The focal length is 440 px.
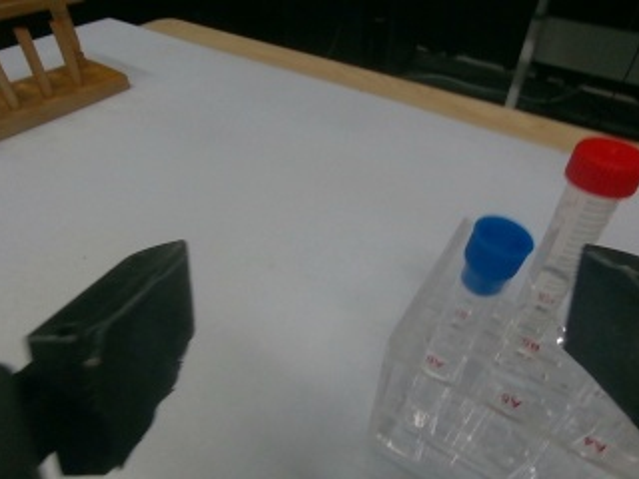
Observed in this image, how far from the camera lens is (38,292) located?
0.822 ft

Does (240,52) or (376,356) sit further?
(240,52)

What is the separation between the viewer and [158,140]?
14.60 inches

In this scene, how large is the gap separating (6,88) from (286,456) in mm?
376

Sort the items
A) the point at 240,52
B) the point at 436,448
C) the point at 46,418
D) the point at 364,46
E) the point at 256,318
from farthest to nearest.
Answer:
the point at 364,46
the point at 240,52
the point at 256,318
the point at 436,448
the point at 46,418

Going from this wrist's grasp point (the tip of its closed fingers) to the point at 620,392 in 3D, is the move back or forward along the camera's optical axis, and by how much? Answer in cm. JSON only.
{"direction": "back", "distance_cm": 3.8}

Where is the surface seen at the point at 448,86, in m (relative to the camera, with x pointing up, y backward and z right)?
(0.662, -1.858, 0.559)

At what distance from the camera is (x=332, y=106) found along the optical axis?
0.421 m

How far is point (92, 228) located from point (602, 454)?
0.965 feet

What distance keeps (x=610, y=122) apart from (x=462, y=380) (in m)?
1.930

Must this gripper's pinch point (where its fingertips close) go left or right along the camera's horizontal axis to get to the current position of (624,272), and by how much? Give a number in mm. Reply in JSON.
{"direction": "right", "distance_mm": 40}

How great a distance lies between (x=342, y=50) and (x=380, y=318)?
1.520 m

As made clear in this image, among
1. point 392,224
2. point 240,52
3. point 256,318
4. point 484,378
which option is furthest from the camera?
point 240,52

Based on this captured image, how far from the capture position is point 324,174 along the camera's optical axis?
0.337m

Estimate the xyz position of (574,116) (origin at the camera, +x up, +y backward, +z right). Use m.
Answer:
(0.488, -1.678, 1.011)

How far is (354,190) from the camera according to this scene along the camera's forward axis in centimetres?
32.2

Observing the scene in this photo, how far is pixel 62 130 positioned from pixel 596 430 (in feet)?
1.396

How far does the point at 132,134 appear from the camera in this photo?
37.9 centimetres

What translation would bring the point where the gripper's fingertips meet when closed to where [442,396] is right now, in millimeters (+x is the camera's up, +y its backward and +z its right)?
(-46, -30, 28)

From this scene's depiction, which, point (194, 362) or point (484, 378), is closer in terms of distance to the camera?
point (484, 378)

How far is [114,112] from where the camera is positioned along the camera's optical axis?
407 millimetres

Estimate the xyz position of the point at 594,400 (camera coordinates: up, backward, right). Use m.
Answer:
(-0.051, -0.134, 0.087)

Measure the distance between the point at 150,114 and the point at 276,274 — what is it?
0.778 ft

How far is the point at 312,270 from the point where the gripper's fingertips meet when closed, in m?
0.154

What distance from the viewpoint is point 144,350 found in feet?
0.224

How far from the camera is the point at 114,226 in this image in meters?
0.292
